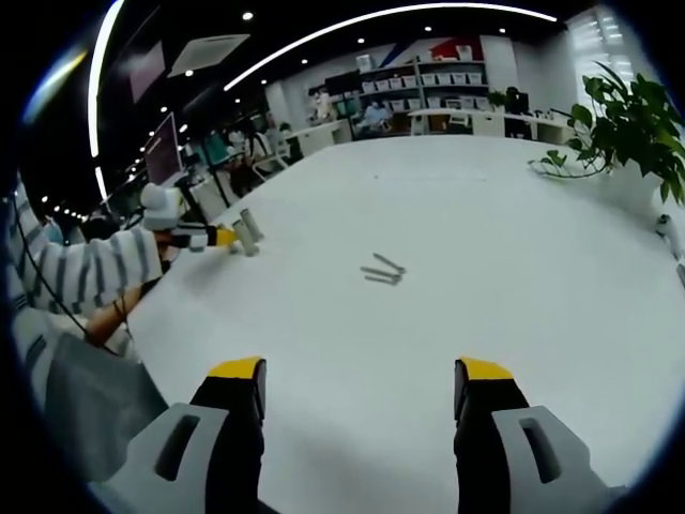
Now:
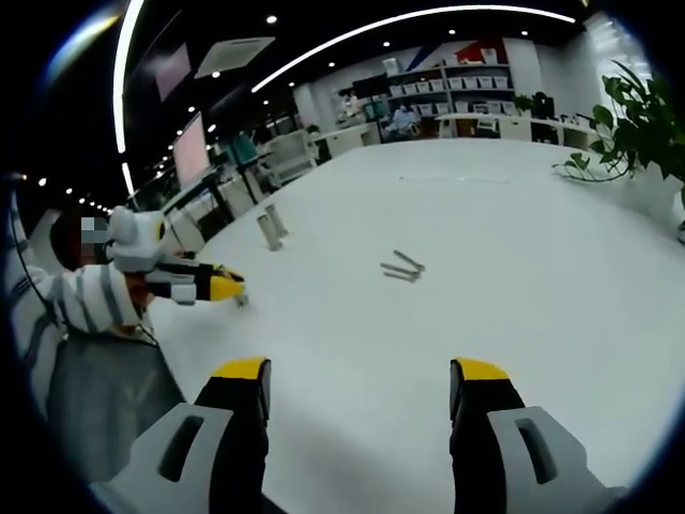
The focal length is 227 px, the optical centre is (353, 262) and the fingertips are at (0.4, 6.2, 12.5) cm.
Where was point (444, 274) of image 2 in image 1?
[427, 276]
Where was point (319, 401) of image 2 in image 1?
[312, 405]
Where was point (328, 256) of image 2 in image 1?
[306, 261]
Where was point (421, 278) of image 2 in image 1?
[403, 281]
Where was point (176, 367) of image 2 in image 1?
[158, 378]
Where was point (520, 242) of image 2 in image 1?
[500, 241]
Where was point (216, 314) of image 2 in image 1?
[196, 321]
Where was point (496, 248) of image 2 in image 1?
[476, 248]
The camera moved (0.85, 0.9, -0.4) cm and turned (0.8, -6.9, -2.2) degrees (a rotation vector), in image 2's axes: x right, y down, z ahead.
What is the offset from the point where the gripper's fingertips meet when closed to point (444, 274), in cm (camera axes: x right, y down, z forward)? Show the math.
Match in image 1: (427, 276)
Lens distortion: too large to triangulate
Estimated depth ≈ 23.1 cm
Right of the camera ≈ 9.8 cm
Down from the camera ≈ 1.3 cm
Offset = (right, down, depth) - fingertips = (9.8, 1.3, 23.1) - (0.4, 6.2, 12.5) = (9.4, -4.9, 10.6) cm
Between the fingers? no
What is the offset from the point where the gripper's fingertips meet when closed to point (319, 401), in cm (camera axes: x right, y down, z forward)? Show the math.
Match in image 1: (312, 405)
Lens distortion: too large to triangulate
Estimated depth ≈ 15.6 cm
Right of the camera ≈ -2.7 cm
Down from the camera ≈ 11.1 cm
Offset = (right, down, depth) - fingertips = (-2.7, 11.1, 15.6) - (0.4, 6.2, 12.5) = (-3.1, 4.9, 3.1) cm
Between the fingers? no
